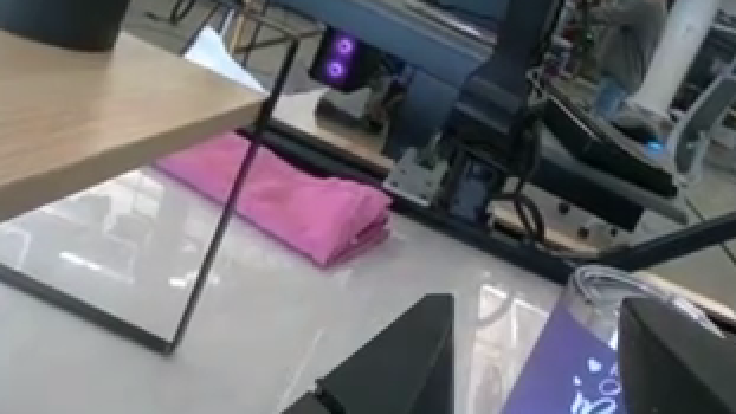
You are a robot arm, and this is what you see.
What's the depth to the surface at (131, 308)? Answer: Approximately 0.406 meters
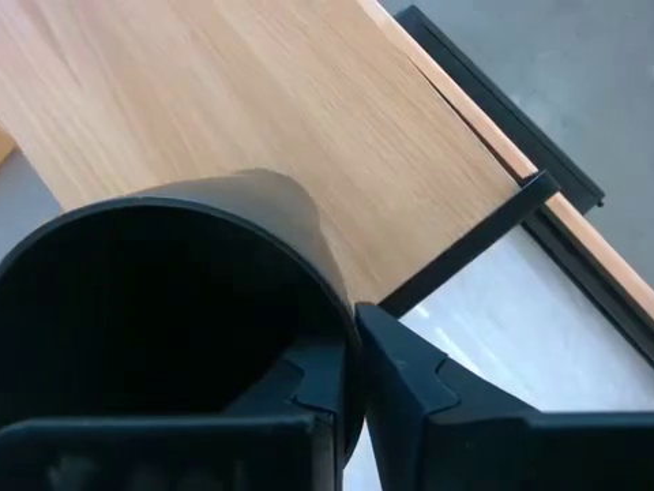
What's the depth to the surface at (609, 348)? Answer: Approximately 0.369 meters
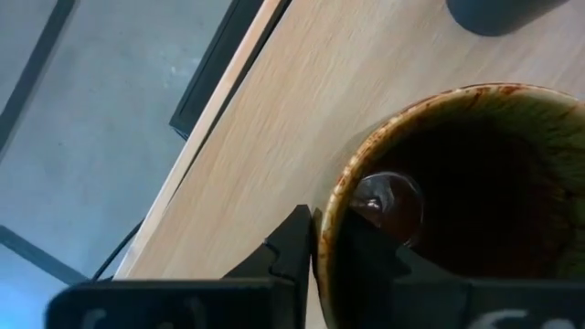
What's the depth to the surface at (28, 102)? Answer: Approximately 1.125 meters
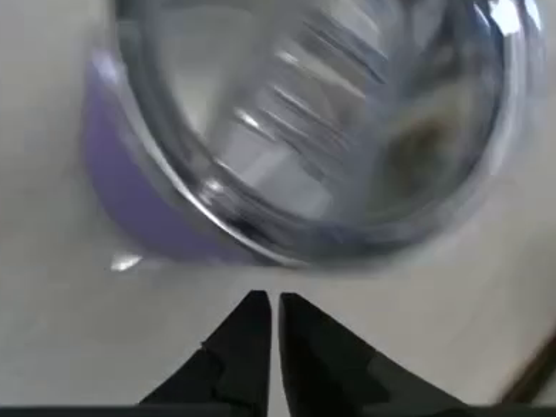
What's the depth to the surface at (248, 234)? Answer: Approximately 0.109 meters
